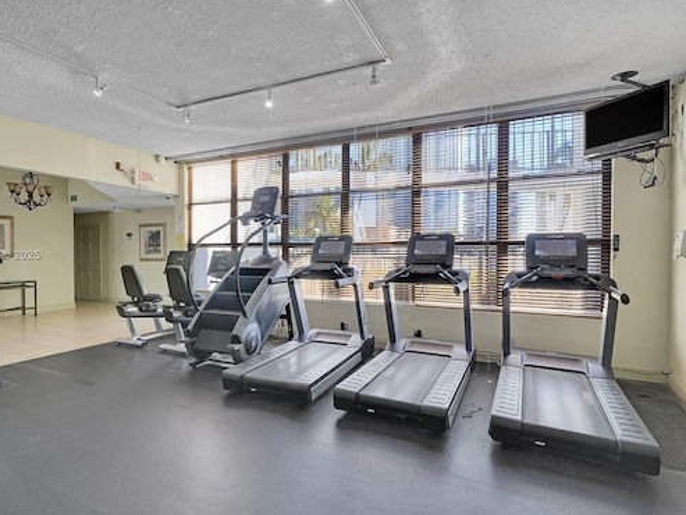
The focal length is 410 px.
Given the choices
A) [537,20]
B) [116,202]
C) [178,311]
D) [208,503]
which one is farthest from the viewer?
[116,202]

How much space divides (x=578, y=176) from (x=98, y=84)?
18.0ft

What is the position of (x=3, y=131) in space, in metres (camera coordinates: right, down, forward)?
(-4.47, -1.66, 4.99)

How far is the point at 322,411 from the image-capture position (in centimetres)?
359

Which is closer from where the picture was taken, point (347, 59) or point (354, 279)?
point (347, 59)

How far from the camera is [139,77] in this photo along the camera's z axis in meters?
4.07

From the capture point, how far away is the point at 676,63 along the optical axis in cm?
407

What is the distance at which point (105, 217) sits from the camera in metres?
10.1

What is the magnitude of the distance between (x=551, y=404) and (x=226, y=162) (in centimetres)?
623

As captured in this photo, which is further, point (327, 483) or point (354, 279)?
point (354, 279)

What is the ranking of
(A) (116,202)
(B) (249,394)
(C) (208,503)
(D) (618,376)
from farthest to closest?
(A) (116,202) → (D) (618,376) → (B) (249,394) → (C) (208,503)

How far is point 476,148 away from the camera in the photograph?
556 centimetres

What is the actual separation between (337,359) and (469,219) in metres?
2.58

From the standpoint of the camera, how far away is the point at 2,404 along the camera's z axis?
3.46 meters

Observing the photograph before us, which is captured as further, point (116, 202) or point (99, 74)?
point (116, 202)

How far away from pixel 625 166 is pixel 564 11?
227 centimetres

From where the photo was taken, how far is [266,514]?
7.09 feet

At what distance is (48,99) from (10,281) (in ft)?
17.9

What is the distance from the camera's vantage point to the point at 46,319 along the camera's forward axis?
25.1 feet

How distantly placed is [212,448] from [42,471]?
1053mm

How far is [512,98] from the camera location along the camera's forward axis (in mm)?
4996

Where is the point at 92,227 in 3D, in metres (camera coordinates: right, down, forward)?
(-6.67, -0.80, 10.30)

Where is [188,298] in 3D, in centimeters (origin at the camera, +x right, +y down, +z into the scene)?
(-206, 54, 524)
